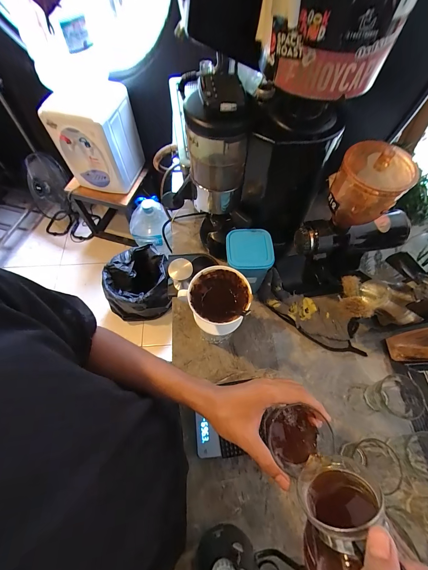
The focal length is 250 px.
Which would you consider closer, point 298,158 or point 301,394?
point 301,394

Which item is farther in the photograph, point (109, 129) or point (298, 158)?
point (109, 129)

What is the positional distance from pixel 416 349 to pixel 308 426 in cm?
39.6

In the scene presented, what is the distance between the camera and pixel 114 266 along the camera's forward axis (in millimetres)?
1346

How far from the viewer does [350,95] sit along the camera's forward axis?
0.337m

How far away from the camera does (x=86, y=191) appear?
4.605 ft

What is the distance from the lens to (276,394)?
1.028 feet

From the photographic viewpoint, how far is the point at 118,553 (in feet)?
0.646

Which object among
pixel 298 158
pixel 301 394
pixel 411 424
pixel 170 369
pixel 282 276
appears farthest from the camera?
pixel 282 276

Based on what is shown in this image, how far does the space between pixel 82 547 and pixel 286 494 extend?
0.437 meters

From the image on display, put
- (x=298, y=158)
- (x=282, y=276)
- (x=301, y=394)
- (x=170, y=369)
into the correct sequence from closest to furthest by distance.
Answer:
1. (x=301, y=394)
2. (x=170, y=369)
3. (x=298, y=158)
4. (x=282, y=276)

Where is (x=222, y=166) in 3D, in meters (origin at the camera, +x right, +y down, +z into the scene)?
(0.015, -0.212, 0.453)

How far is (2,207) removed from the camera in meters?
1.777

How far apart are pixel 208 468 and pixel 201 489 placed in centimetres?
3.6

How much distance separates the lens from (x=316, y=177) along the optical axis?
49.5 centimetres

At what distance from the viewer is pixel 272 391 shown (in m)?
0.316

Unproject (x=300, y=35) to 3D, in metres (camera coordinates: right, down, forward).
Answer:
(0.098, -0.283, 0.286)

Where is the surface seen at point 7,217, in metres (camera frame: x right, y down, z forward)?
(-1.450, -0.474, 1.774)

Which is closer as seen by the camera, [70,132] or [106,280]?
[70,132]

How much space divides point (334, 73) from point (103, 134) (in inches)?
41.01

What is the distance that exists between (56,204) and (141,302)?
3.315ft

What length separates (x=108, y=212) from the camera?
1.778 meters

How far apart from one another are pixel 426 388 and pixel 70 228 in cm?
208.4
